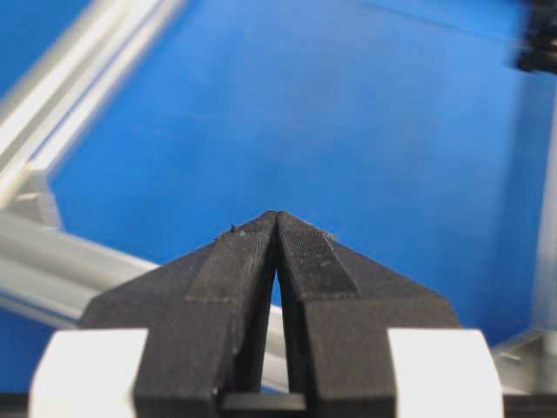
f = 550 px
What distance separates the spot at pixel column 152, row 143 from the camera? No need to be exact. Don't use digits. eleven inches
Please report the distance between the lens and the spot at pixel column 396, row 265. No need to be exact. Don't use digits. ten inches
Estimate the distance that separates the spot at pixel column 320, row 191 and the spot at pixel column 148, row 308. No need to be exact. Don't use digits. eight inches
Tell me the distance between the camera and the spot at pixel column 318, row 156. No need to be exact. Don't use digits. eleven inches
